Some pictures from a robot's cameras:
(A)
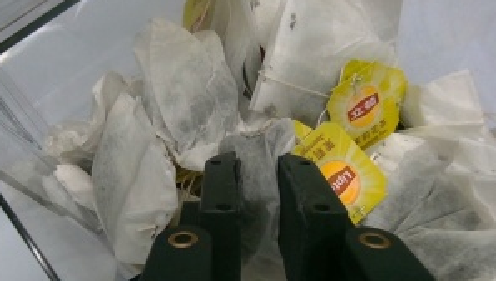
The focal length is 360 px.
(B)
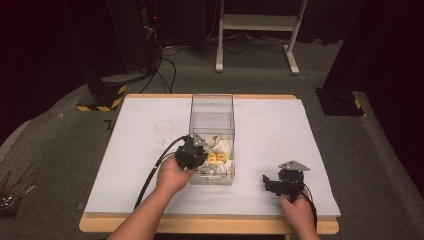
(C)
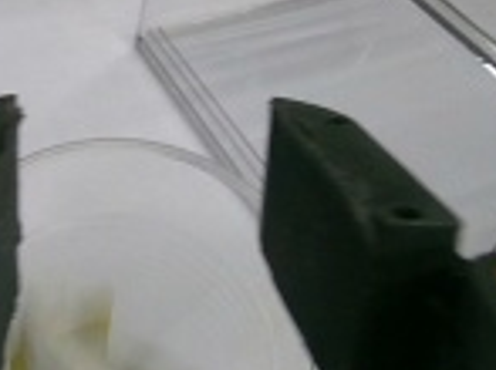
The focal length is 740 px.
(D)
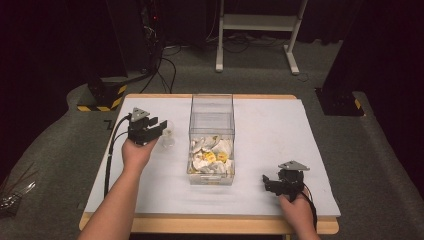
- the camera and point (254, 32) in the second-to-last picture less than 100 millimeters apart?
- no
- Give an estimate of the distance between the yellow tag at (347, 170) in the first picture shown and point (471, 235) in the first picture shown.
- Straight line: 37 millimeters.
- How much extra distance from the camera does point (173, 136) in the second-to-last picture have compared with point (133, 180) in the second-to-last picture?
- Approximately 131 millimeters.
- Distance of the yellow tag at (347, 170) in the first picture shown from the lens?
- I'd say 115 millimeters.
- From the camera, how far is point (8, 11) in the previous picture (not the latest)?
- Maybe 301 millimeters.
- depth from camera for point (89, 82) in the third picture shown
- Roughly 288 millimeters from the viewpoint.
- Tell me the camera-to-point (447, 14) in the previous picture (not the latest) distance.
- 175 millimeters, roughly.
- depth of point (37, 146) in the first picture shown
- 188 millimeters, roughly.
